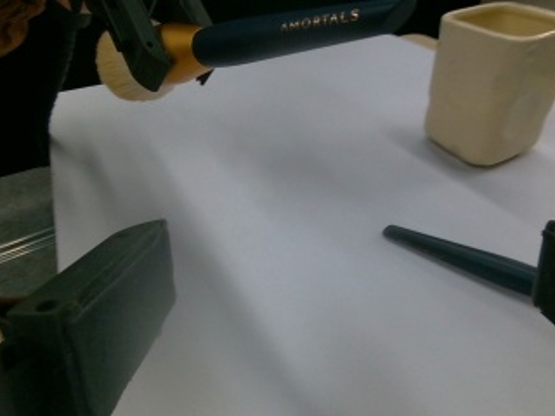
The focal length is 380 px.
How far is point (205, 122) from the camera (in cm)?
39.7
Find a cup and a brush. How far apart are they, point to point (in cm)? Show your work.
Cup: pixel (507, 45), depth ≈ 25.2 cm
Brush: pixel (236, 42), depth ≈ 15.1 cm
Difference across the image ≈ 16.6 cm
Depth difference = 25.2 - 15.1 = 10.1 cm
Straight-line distance = sqrt(difference across the image^2 + depth difference^2) = sqrt(16.6^2 + 10.1^2) = 19.4 cm
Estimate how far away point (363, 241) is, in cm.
26.0
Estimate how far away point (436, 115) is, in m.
0.332
